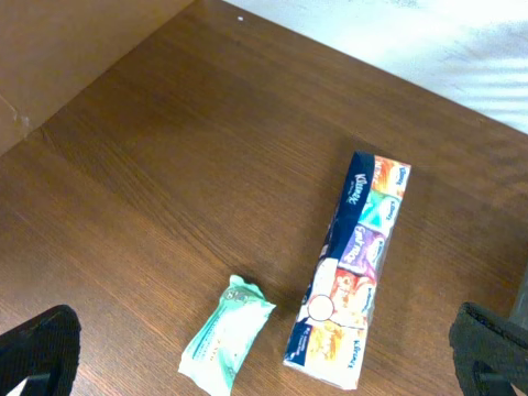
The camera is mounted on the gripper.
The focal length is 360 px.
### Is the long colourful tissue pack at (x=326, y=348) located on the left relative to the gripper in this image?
No.

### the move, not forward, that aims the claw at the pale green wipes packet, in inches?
Left: 2.6 inches, down: 9.2 inches.

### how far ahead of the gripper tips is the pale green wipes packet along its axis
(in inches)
About 7.6 inches.

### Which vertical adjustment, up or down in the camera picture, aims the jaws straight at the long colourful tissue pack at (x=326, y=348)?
Down.

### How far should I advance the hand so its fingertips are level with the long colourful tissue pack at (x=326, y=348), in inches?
About 7.0 inches.

